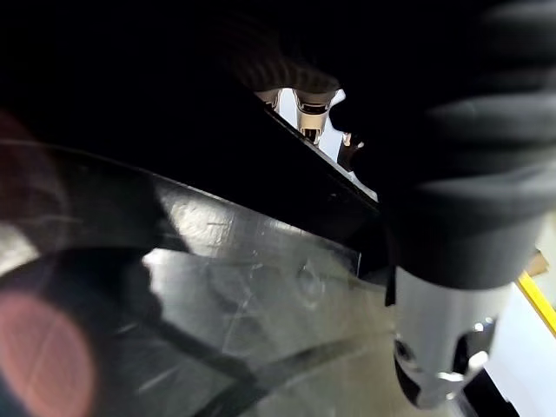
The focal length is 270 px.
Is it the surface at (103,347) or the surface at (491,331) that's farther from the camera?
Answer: Of the surface at (103,347) and the surface at (491,331), the one farther from the camera is the surface at (103,347).
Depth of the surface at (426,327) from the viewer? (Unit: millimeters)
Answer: Looking through the camera, the surface at (426,327) is about 85mm away.
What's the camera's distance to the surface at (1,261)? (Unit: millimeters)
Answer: The depth of the surface at (1,261) is 109mm.
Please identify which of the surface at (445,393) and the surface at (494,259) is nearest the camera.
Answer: Comparing the surface at (445,393) and the surface at (494,259), the smaller distance from the camera belongs to the surface at (494,259).
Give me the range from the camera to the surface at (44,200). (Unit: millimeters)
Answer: The distance from the camera to the surface at (44,200) is 127mm.
